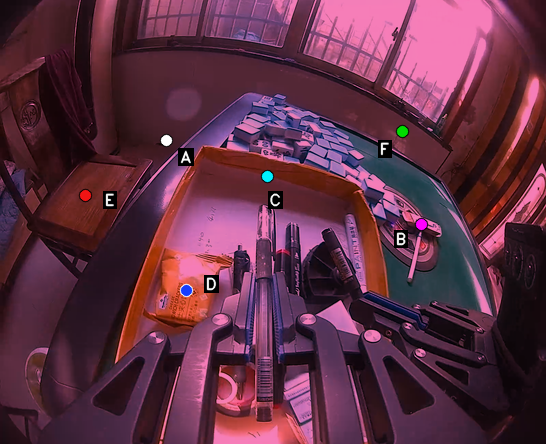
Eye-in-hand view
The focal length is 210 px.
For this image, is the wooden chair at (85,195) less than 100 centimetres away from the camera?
yep
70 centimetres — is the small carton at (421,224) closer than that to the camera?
yep
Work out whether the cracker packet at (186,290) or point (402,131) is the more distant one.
The more distant is point (402,131).
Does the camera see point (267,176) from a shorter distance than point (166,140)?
yep
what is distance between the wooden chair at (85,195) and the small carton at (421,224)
About 96.6 centimetres apart.
